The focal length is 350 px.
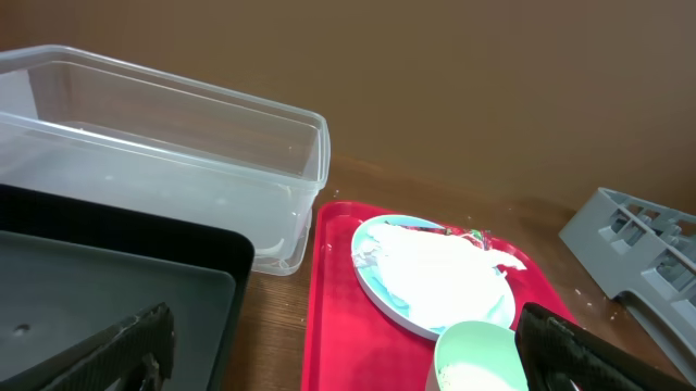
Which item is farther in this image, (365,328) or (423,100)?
(423,100)

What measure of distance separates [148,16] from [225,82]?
5.36 inches

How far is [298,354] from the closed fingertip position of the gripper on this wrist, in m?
0.206

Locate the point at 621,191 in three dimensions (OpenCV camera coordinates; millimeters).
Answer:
(524, -10, 670)

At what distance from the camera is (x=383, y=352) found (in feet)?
0.978

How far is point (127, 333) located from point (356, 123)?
55.0 cm

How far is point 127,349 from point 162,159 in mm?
229

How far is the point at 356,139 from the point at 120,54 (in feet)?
1.289

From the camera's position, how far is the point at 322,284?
34.4cm

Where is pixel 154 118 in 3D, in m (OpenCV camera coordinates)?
(-0.242, -0.097, 0.437)

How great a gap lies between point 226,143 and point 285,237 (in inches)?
7.45

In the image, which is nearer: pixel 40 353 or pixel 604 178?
pixel 40 353

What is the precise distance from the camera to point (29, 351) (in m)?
0.220

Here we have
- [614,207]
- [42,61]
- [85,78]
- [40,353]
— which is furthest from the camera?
[614,207]

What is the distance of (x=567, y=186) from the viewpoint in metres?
0.664

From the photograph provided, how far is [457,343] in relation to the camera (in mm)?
292

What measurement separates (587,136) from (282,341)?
617 mm

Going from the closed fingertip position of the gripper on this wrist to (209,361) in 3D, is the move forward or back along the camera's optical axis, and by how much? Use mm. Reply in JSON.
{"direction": "forward", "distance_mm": 153}

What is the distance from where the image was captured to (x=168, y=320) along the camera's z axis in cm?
9.2

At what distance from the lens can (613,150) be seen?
62.5cm

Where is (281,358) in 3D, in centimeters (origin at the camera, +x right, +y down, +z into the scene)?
(-5.2, 12.4, 26.9)

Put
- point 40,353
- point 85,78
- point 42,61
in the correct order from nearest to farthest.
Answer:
1. point 40,353
2. point 42,61
3. point 85,78

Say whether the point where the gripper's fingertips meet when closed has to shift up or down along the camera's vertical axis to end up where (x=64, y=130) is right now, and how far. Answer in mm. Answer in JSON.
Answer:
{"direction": "up", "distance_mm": 83}

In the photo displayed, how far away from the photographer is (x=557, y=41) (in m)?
0.531

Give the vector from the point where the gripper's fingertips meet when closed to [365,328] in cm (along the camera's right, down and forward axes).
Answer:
(1.7, 8.4, 22.0)

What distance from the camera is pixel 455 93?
0.573 meters

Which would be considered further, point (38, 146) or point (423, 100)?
point (423, 100)
